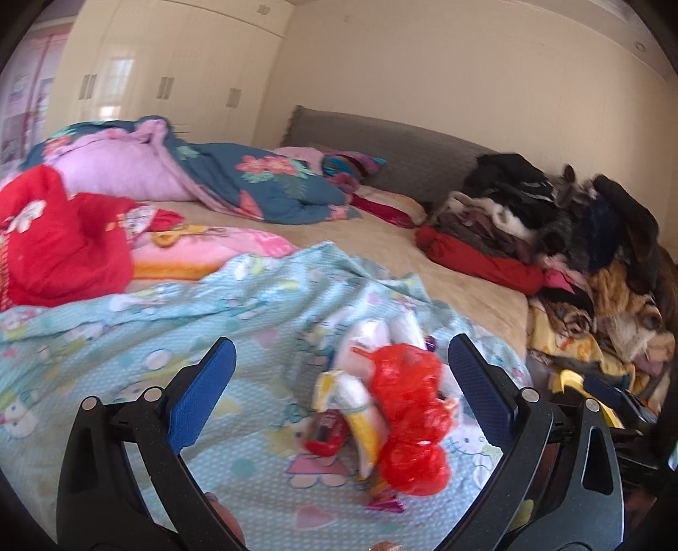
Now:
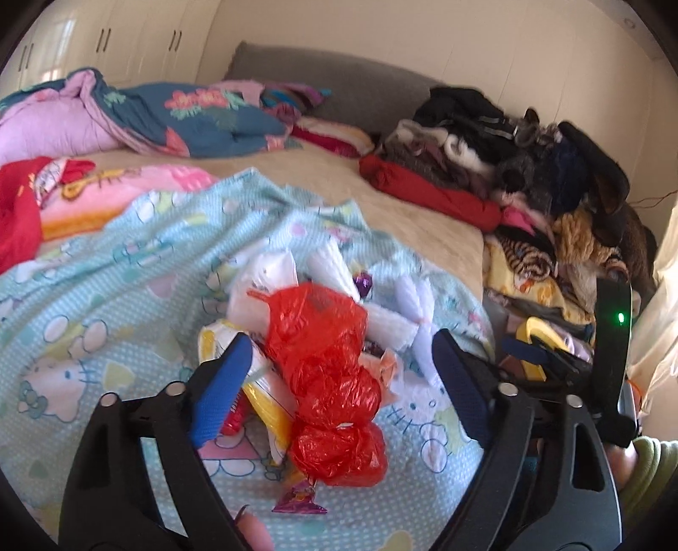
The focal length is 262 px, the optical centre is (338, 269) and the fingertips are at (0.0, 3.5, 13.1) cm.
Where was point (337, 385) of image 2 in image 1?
[423, 412]
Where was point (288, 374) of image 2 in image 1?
[388, 406]
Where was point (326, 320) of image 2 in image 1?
[416, 369]
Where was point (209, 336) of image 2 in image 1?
[328, 380]
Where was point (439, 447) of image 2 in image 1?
[486, 471]
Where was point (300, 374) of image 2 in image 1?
[397, 406]
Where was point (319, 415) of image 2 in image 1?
[408, 433]
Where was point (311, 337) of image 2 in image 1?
[405, 380]
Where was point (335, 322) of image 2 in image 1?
[422, 370]
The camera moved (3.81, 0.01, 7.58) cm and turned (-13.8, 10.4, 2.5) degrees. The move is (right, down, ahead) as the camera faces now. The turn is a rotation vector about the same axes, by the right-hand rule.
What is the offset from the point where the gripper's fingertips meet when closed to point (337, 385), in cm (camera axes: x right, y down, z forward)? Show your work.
Same point in image 1: (423, 412)
Lens distortion: too large to triangulate
Depth ≈ 13.8 cm
Right of the camera ≈ 0.0 cm
Down from the camera ≈ 6.6 cm
Offset = (right, down, depth) - fingertips = (0.0, 6.6, 13.8) - (0.0, 3.5, 13.1) = (0.0, 3.1, 0.7) cm
If I closed now, would that point be between the fingertips? no
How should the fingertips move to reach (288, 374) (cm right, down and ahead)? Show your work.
Same point in image 1: (388, 406)
Lens distortion: too large to triangulate
Depth ≈ 14.5 cm
Right of the camera ≈ -3.0 cm
Down from the camera ≈ 6.2 cm
Offset = (right, down, depth) - fingertips = (-3.0, 6.2, 14.5) - (0.0, 3.5, 13.1) = (-3.0, 2.7, 1.4) cm
If I closed now, would that point be between the fingertips? no
